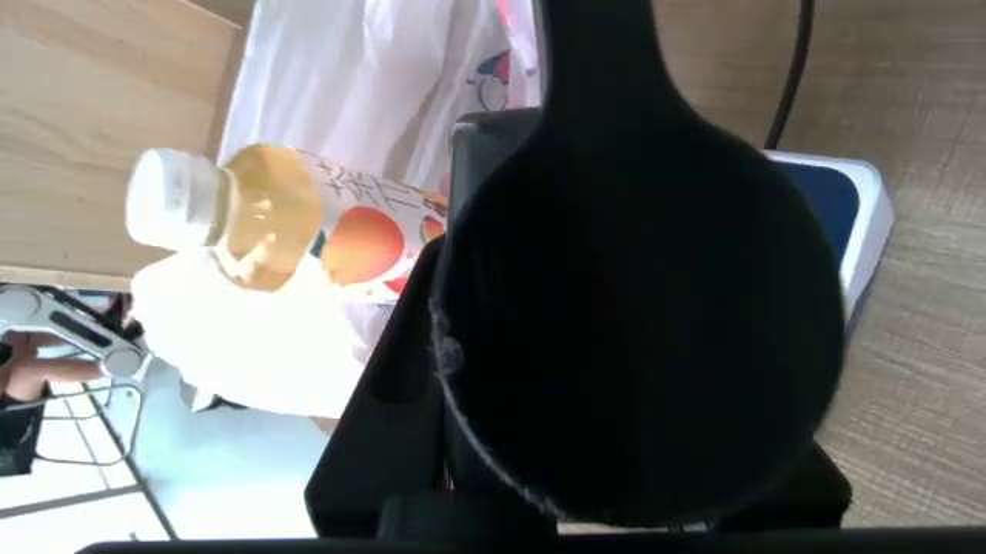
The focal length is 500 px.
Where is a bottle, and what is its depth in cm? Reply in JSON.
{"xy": [275, 208], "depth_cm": 21.6}
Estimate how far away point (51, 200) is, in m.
0.520
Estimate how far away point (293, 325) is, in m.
0.257
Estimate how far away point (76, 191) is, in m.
0.531
